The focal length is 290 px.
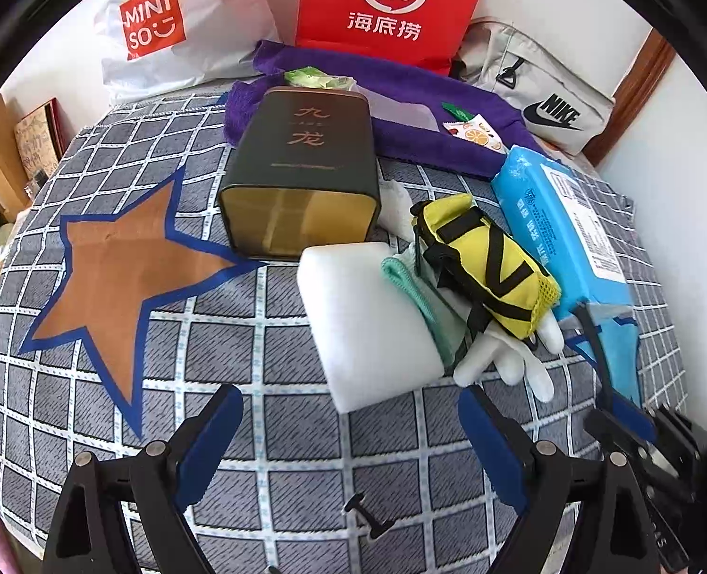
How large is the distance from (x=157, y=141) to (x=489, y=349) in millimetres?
328

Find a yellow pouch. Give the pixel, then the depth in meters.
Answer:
(489, 263), 0.166 meters

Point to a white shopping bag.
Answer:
(182, 32)

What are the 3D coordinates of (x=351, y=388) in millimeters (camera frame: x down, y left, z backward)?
(43, 1, -119)

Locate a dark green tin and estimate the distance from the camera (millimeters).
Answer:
(305, 169), 129 millimeters

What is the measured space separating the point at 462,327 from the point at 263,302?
114 millimetres

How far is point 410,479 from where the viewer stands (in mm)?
127

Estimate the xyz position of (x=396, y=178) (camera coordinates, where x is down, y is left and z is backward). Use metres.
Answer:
(-0.090, -0.035, -0.228)

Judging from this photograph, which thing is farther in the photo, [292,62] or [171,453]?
[292,62]

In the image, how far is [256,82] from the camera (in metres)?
0.212

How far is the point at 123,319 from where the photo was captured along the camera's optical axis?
0.134 meters

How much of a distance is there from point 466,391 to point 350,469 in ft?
0.234

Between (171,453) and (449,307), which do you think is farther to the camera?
(449,307)

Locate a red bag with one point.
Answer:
[384,18]

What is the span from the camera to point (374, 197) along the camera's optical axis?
0.434 ft

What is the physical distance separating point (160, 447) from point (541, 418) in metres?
0.212

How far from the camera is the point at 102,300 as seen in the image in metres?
0.135

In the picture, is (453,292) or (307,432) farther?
(453,292)

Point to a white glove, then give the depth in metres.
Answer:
(512,353), 0.153 metres

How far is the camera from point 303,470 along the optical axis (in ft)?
0.395

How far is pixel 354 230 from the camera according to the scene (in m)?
0.153

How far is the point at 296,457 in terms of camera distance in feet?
0.403

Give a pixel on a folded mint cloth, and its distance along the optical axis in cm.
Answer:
(406, 287), 14.0 cm
